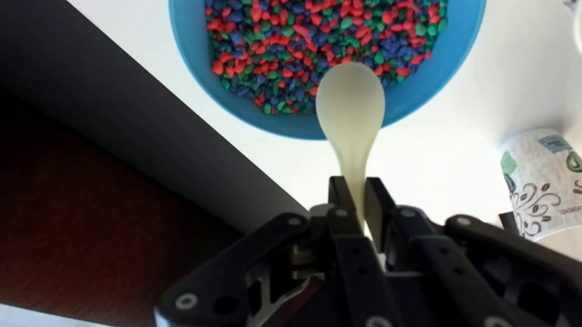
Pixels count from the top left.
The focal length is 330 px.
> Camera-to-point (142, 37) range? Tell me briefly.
It's roughly 10.7in from the lens.
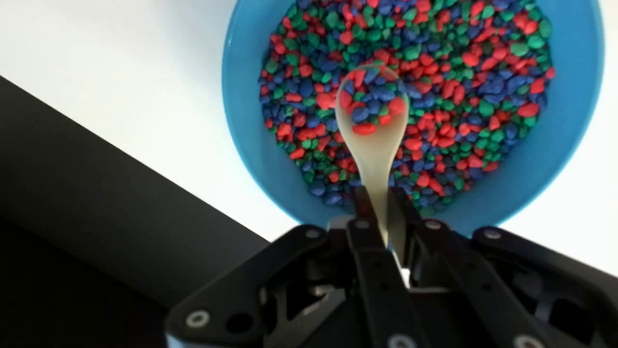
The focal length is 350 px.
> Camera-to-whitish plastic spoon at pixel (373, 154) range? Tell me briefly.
It's roughly 6.4in from the lens.
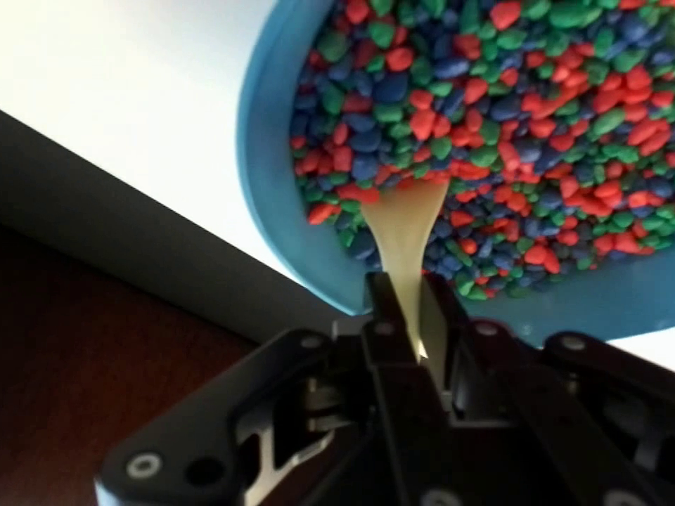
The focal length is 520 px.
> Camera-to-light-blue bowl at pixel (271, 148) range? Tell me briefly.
It's roughly 5.7in from the lens.
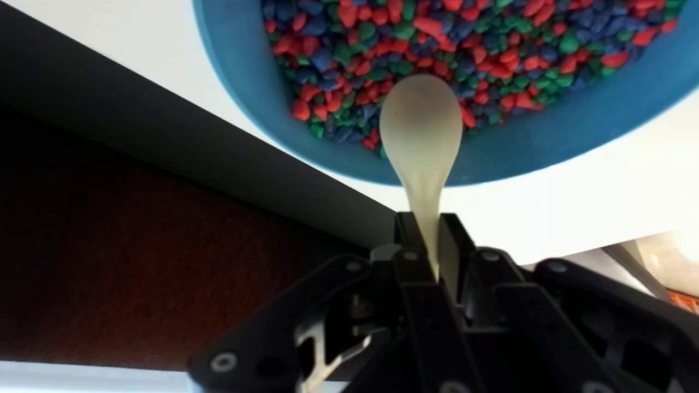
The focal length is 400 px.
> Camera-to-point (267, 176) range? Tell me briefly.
It's roughly 30.1in from the lens.
